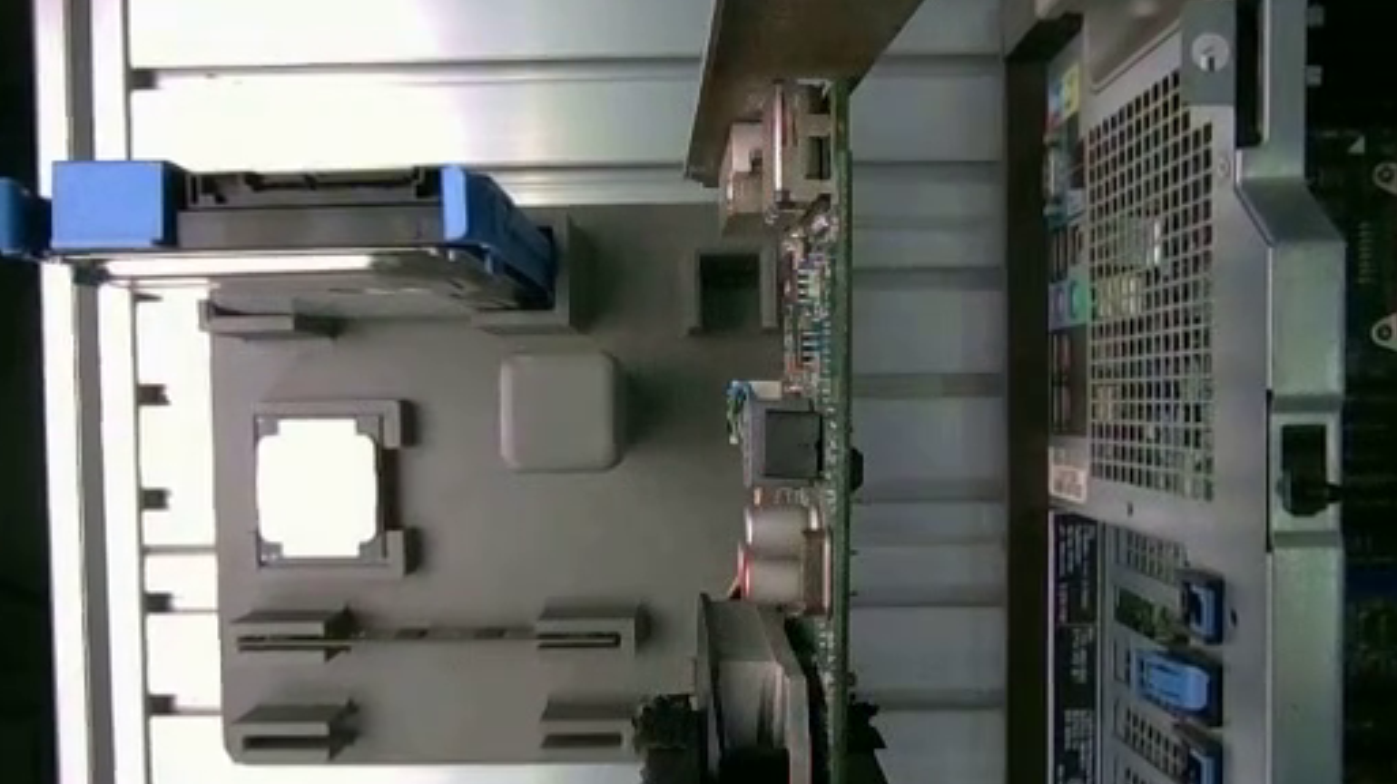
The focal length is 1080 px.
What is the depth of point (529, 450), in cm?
25.9
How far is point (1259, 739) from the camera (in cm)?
24.0
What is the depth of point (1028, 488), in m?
0.386
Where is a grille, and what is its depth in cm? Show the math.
Pixel: (1150, 161)
Endpoints: (1150, 88), (1150, 488)
Apparent span = 488 - 88 = 400 px
Physical span ≈ 11.1 cm
Distance = focal length · physical span / apparent span = 1080 · 11.1 / 400 = 30.0 cm
